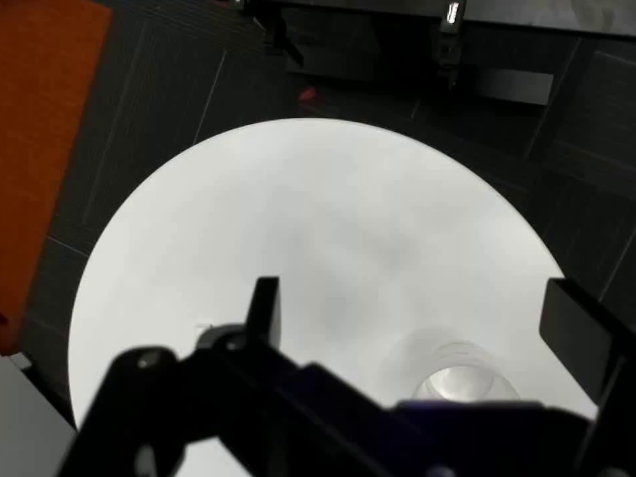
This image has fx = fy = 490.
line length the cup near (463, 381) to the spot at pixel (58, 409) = 137 cm
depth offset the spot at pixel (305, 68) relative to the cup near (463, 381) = 67 cm
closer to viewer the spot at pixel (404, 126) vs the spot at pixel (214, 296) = the spot at pixel (214, 296)
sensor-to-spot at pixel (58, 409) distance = 145 cm
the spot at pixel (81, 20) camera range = 130 cm
